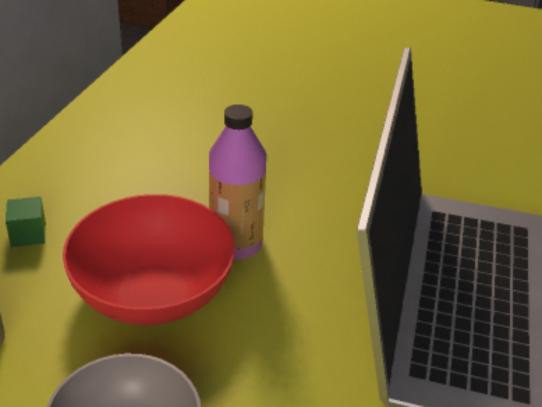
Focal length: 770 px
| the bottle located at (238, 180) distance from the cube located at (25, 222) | 257 mm. |
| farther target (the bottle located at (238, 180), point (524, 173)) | Point (524, 173). |
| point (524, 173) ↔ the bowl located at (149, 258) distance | 516 mm. |
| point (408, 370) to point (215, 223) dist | 258 mm. |
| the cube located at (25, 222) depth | 877 mm. |
